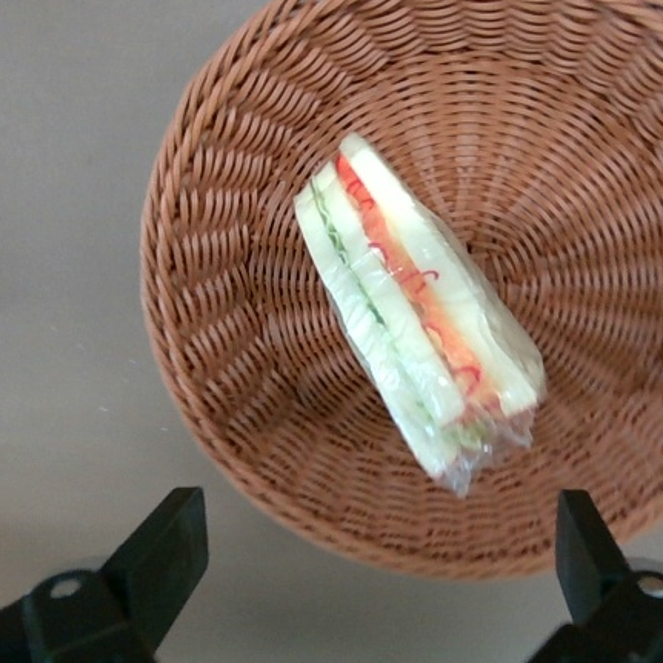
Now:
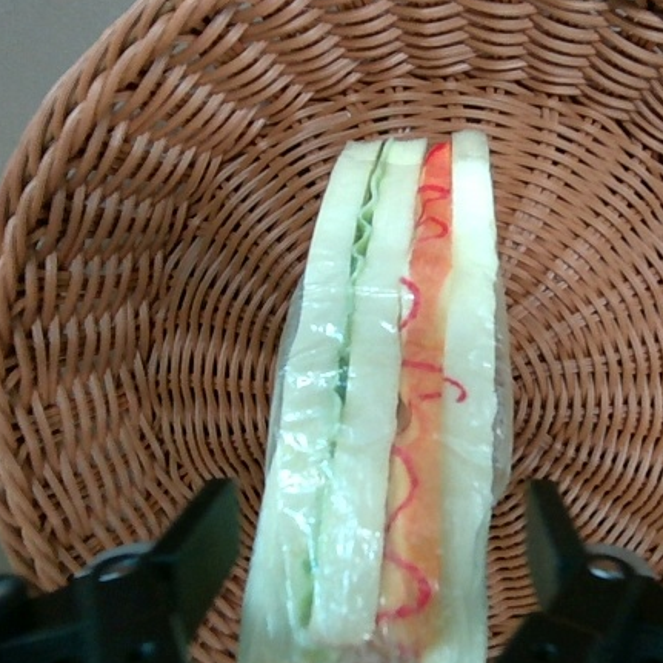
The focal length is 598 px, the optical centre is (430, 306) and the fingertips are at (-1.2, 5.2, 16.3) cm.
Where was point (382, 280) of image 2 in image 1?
[359, 253]
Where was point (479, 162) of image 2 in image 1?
[363, 150]
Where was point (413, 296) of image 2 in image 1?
[378, 248]
